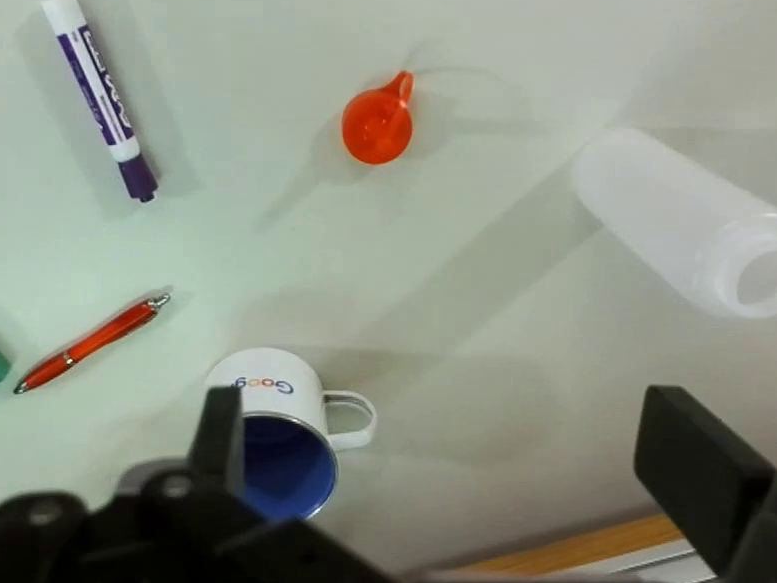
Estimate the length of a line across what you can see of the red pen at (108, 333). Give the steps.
Actual size ≈ 13.0 cm
Edges: (15, 389), (170, 296)
Size in pixels = √((170 - 15)² + (389 - 296)²) = 181 px
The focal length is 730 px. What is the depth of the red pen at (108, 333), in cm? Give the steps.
Depth = focal length × actual size / size in pixels = 730 × 13.0 / 181 = 52.4 cm
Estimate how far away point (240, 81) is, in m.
0.423
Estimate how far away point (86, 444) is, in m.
0.551
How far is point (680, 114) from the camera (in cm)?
44.1
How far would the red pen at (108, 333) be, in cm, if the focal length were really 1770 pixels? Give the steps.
Depth = focal length × actual size / size in pixels = 1770 × 13.0 / 181 = 127.1 cm
